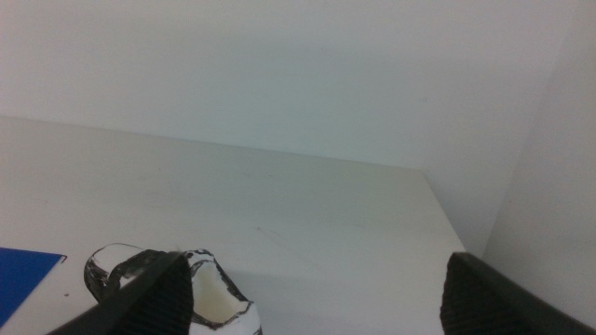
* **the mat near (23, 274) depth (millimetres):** 350
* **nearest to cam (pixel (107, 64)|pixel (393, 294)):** pixel (393, 294)
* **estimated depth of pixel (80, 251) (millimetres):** 386
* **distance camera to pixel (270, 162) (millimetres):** 623
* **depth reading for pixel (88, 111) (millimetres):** 643
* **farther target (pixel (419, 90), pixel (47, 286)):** pixel (419, 90)
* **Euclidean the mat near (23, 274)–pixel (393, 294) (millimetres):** 316
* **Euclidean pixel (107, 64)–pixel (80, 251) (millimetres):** 329
